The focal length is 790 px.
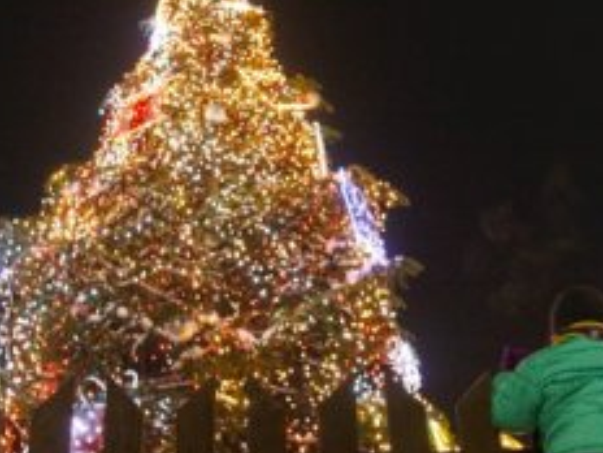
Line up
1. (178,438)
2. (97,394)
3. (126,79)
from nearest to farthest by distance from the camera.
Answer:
(178,438) < (97,394) < (126,79)

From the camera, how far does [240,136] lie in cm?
849

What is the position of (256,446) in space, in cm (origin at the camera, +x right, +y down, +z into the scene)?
(-20, 93, 329)

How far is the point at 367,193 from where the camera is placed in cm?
906

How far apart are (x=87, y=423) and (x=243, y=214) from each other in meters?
2.46

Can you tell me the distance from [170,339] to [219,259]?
0.90 metres

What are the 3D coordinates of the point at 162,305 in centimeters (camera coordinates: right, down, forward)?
(-134, 77, 757)

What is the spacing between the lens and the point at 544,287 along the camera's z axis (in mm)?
30571

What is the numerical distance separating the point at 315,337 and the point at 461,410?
157 inches

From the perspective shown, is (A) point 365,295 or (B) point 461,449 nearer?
(B) point 461,449

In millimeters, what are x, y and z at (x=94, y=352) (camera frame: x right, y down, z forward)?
(-1988, 1216, 7519)

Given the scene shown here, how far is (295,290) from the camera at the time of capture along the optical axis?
25.3 ft

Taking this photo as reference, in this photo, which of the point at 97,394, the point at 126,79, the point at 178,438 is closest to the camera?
the point at 178,438

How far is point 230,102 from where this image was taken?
8.70 meters

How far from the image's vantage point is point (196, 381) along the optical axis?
7.12 m

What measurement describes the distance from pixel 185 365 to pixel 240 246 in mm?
1273

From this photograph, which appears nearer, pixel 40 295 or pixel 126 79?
pixel 40 295

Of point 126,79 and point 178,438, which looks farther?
point 126,79

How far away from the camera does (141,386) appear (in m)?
7.19

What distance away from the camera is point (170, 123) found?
8.59 m

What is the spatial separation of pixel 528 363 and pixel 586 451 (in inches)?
17.4

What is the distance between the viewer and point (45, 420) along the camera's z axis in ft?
10.7

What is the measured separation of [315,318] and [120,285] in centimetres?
188
